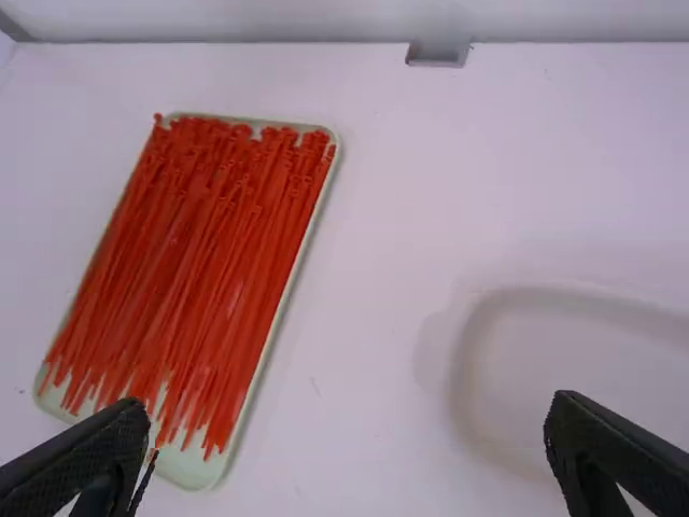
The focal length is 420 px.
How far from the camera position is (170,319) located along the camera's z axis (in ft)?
1.433

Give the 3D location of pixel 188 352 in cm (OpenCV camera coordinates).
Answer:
(-15.5, 8.8, 41.6)

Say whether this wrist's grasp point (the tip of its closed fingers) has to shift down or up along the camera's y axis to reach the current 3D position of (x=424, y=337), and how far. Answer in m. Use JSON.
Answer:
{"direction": "down", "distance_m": 0.028}

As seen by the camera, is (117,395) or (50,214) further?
(50,214)

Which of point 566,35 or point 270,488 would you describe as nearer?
point 270,488

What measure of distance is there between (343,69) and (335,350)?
0.318 metres

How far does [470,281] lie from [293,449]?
209 mm

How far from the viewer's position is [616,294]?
28.9cm

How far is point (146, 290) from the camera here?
45.8 centimetres

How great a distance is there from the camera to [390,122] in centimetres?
43.9

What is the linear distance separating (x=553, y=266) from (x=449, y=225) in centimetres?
9.3

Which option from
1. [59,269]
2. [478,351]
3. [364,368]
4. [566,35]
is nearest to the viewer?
[478,351]

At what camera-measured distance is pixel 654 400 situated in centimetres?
29.1

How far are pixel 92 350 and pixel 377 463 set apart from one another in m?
0.332

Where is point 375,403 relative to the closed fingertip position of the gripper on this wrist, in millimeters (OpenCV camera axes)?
(24, 82, 258)

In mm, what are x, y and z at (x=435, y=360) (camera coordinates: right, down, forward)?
(74, 80, 348)

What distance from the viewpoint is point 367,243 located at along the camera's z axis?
1.317 feet

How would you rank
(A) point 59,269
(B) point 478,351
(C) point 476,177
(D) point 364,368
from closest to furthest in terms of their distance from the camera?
(B) point 478,351 → (D) point 364,368 → (C) point 476,177 → (A) point 59,269

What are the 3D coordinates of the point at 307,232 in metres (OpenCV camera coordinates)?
(-0.038, -0.031, 0.413)

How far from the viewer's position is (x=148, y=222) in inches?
19.12

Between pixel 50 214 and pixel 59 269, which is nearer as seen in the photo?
pixel 59 269

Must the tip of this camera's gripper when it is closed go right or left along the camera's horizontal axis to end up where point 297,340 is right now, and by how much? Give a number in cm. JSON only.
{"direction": "left", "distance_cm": 4.5}

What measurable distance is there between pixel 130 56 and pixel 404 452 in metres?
0.649

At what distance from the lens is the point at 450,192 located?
0.393 m

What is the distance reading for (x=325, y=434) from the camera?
1.171ft

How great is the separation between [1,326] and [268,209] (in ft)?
1.247

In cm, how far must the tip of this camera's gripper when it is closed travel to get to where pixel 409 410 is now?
26.6
